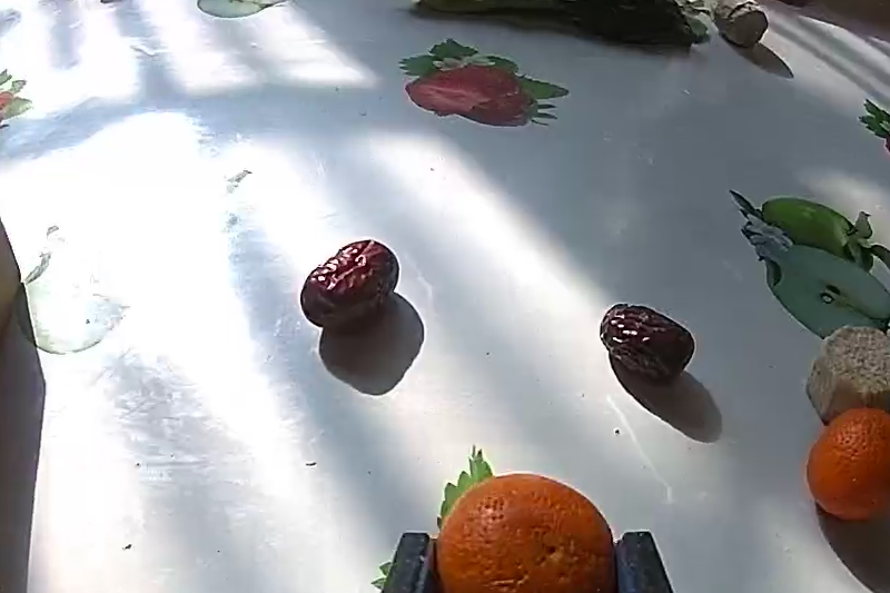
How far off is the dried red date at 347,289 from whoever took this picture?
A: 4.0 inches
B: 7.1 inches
B
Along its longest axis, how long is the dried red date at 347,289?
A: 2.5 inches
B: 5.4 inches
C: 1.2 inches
C
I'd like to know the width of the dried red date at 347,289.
0.8 inches.
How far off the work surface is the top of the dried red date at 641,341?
0.7 inches.
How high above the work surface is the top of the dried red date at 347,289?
0.8 inches.
